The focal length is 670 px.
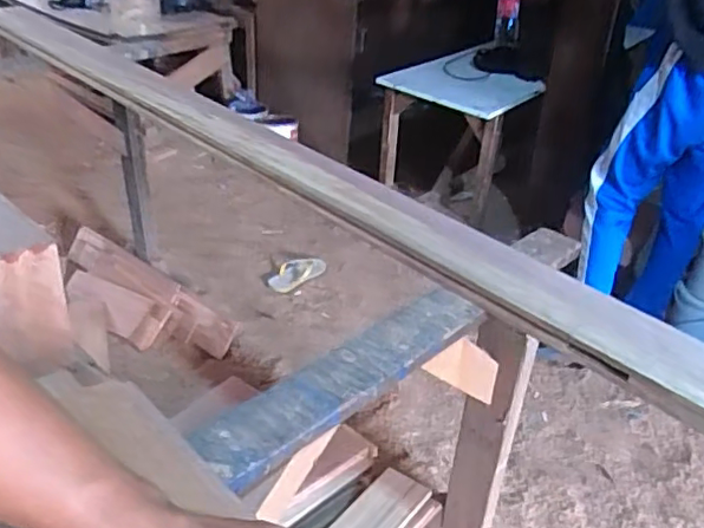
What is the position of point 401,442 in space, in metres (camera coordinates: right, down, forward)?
(0.127, 0.460, 1.709)

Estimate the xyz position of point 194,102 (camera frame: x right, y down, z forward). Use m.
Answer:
(-0.337, -0.346, 1.459)

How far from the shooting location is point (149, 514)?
1.363ft

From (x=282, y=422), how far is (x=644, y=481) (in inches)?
47.46

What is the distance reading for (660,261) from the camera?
191.4 cm

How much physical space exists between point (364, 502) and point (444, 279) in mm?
629

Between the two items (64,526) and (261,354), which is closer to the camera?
(64,526)

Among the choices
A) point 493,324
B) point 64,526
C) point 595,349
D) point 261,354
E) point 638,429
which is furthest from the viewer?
point 261,354

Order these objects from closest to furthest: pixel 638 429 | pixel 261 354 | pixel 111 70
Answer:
pixel 111 70
pixel 638 429
pixel 261 354

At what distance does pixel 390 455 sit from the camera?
1.671m

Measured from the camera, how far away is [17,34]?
1.754m

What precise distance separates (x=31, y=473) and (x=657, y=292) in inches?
73.98

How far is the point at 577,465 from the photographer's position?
1.628 meters

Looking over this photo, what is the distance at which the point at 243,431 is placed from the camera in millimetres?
717

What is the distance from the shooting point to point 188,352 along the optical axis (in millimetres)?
1962

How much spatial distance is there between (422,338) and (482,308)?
11.2 cm

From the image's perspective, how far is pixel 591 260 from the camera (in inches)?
72.04

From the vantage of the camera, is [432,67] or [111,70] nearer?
[111,70]

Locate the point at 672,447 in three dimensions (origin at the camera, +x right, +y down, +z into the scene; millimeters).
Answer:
(821, 469, 1682)

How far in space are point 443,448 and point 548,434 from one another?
0.926 feet

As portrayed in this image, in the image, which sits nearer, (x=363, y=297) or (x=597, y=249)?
(x=597, y=249)

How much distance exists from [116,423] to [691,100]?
1.430 metres

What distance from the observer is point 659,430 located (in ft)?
5.595
